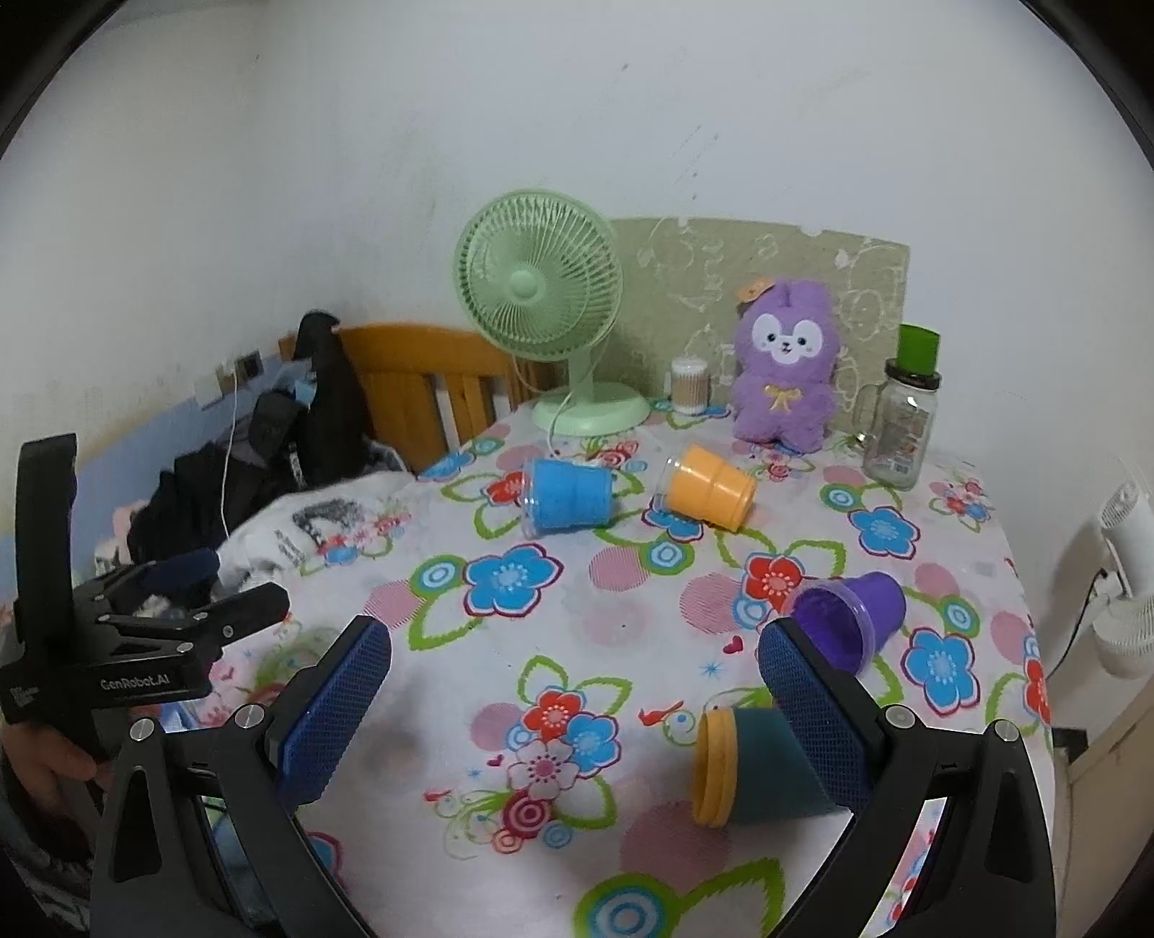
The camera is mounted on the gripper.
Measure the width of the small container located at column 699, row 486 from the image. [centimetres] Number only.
6.2
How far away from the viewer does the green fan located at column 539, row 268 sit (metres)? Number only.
0.449
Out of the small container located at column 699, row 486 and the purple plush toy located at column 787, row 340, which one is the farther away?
purple plush toy
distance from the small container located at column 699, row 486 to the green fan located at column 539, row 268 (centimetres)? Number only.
29.4
